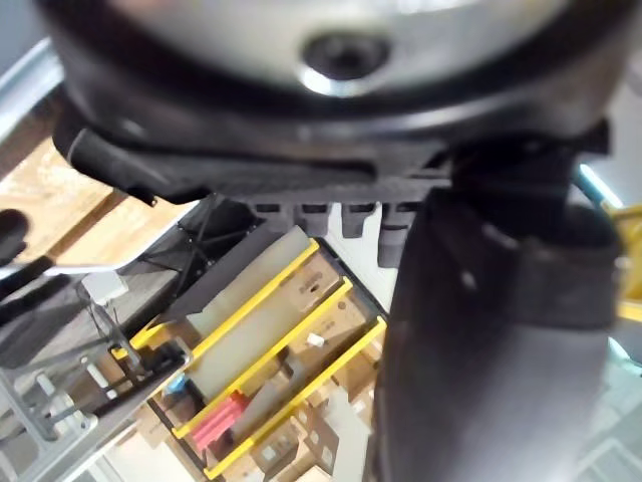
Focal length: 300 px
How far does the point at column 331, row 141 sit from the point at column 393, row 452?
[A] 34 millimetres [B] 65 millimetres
[B] 65 millimetres
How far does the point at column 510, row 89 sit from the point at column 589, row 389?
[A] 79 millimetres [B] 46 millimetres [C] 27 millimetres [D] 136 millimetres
[B] 46 millimetres
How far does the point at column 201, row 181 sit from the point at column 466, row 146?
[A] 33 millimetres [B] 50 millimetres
[B] 50 millimetres
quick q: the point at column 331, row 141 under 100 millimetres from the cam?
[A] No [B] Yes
[B] Yes
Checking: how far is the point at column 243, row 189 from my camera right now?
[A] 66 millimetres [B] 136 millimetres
[A] 66 millimetres
